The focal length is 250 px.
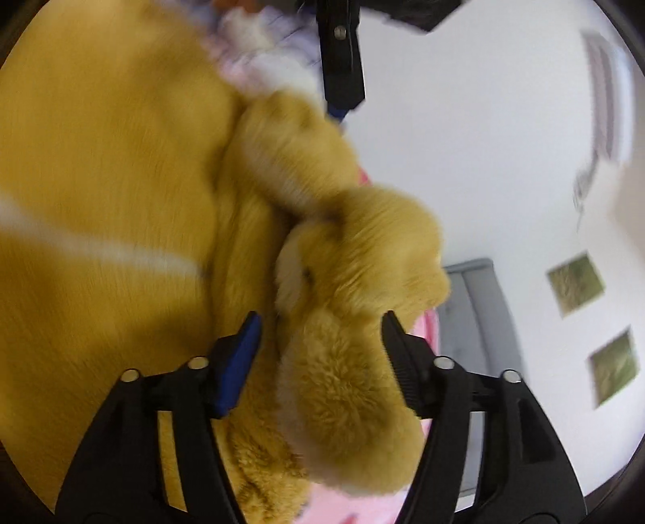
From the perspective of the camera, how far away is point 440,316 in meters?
1.44

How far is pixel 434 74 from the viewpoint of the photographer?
0.77 m

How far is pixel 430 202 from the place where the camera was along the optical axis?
129.1cm

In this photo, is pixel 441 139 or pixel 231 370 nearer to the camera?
pixel 231 370

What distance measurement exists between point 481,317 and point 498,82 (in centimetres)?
137.9

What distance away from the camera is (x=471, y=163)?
1.07 meters

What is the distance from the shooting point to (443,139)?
3.286 feet

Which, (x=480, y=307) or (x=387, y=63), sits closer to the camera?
(x=387, y=63)

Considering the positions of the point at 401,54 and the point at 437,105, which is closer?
the point at 401,54

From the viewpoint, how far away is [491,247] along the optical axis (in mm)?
1504

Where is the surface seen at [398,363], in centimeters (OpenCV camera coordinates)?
(2.9, 4.1, 8.7)

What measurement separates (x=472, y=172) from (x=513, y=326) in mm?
1013

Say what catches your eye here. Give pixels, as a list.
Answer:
- stuffed animal (355, 387)

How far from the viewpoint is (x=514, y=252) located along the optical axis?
1.50m

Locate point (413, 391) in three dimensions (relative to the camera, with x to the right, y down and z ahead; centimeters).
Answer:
(3.1, 4.6, 7.1)

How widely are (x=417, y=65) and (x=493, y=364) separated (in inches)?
63.21

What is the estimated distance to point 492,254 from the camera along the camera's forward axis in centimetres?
154.9

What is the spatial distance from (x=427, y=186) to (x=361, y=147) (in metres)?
0.42
